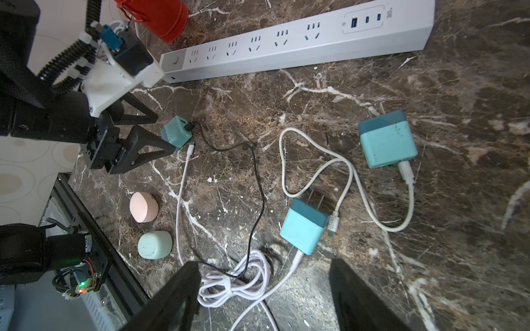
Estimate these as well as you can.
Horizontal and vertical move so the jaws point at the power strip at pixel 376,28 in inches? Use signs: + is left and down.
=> (-4.6, -4.8)
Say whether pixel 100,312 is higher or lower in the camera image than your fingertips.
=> lower
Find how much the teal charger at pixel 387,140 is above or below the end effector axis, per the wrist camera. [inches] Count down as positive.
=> -1.1
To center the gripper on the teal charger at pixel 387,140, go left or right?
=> right
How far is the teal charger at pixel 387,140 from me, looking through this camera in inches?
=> 7.0
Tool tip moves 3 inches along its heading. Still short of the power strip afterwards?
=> yes
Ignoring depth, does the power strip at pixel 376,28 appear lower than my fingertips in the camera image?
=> no
